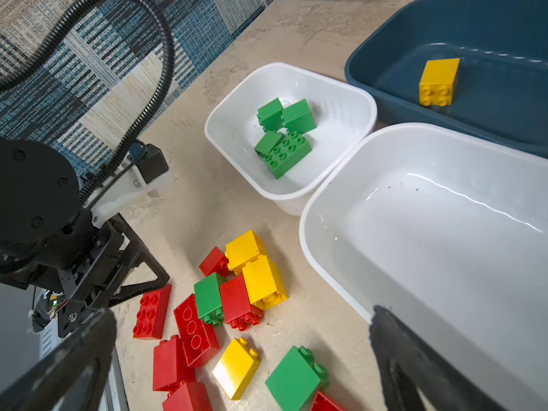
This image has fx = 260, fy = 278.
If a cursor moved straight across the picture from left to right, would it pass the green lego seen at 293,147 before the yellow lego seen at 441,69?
Yes
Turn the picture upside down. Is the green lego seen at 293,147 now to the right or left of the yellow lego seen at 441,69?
Right
